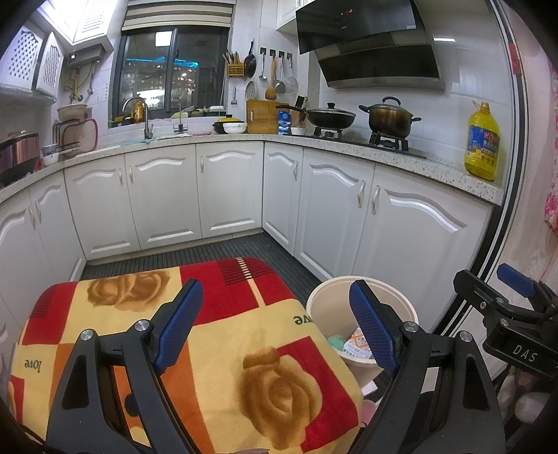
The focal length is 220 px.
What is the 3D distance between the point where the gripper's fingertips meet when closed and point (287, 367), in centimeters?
18.4

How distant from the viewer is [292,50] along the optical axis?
1410mm

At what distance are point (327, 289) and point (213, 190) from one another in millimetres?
1092

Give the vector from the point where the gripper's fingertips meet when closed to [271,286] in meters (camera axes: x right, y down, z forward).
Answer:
(-0.008, 0.073, 0.256)

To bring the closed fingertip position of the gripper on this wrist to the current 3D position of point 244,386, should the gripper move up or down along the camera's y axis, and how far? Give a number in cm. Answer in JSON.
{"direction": "down", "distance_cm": 15.9}

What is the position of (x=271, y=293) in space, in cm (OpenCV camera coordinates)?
(-0.9, 11.5, 37.0)

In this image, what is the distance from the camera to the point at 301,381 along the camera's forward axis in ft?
0.720

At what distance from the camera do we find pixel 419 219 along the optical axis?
0.569 meters

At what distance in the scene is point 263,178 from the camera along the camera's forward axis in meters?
1.488

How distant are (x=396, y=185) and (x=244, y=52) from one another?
172.8cm

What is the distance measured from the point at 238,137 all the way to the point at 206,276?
1117mm

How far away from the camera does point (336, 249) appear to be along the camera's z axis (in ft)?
3.143

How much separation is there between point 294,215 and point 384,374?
36.95 inches

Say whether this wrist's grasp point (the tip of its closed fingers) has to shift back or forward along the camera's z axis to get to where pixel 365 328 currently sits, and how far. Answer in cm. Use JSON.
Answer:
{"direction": "back", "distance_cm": 4.0}

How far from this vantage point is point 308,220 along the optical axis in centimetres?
111.9

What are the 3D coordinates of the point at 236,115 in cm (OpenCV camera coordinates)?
(-35.2, -99.3, 168.4)

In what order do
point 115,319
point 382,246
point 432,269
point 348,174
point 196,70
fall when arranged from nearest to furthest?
1. point 115,319
2. point 432,269
3. point 382,246
4. point 348,174
5. point 196,70

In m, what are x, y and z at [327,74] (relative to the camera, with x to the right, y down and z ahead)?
(0.374, -1.127, 1.245)

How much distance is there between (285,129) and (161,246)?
50.08 inches

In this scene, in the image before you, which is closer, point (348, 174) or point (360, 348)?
point (360, 348)

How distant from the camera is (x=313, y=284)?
1.162 metres

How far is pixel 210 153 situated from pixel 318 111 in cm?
71.2

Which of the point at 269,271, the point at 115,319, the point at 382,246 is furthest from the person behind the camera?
the point at 382,246

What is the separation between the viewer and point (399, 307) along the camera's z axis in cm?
44.6

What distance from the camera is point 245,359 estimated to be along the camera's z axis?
0.246m

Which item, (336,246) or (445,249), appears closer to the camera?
(445,249)

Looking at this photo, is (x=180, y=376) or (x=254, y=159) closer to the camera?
(x=180, y=376)
